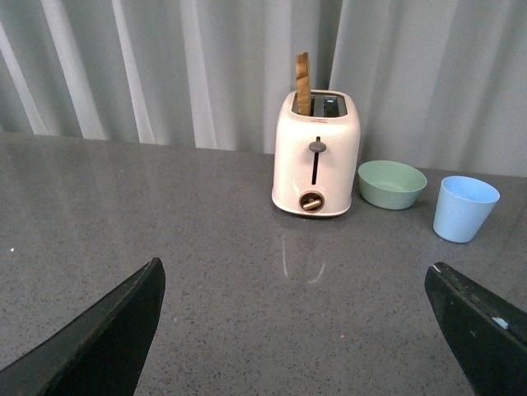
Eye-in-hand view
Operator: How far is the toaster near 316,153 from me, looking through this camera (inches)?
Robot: 18.5 in.
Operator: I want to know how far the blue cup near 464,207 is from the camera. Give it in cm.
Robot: About 46.5 cm.
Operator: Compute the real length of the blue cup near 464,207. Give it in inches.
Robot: My estimate is 4.2 in.
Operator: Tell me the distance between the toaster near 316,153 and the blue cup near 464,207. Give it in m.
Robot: Approximately 0.224 m.
